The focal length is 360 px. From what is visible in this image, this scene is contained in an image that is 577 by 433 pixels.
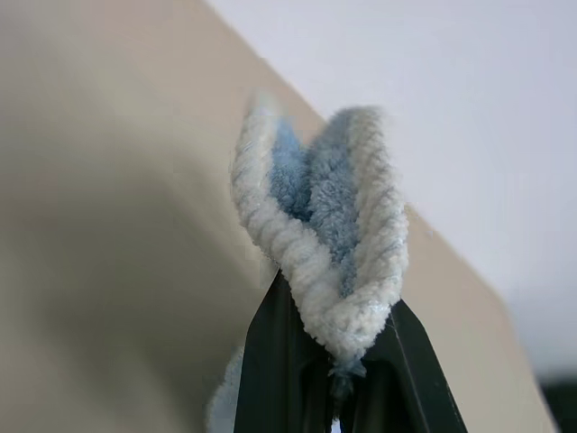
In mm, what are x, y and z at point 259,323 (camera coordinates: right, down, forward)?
(-5, 19, 63)

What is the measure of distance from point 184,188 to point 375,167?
0.165m

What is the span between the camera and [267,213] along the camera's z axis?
72 mm

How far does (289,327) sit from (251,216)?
0.024 metres

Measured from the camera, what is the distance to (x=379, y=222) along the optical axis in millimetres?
65

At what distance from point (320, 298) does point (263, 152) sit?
0.118ft

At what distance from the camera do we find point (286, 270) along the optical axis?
6.7 centimetres

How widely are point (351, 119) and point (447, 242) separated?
60.3 cm

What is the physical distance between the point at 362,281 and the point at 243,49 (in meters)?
0.390

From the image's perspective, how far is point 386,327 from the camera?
6.1cm

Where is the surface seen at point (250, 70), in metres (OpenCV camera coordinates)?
(-0.041, -0.156, 0.376)

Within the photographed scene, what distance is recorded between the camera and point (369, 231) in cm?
6.6

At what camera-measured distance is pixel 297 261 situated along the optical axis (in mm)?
66

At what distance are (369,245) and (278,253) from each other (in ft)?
0.056

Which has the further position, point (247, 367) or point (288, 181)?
point (288, 181)

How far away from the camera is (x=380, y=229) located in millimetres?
64

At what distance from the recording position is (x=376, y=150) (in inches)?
2.92

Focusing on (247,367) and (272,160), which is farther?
(272,160)

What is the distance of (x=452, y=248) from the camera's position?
63.5cm

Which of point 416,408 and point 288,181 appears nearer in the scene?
point 416,408

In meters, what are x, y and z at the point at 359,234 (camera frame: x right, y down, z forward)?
(0.013, 0.003, 0.068)
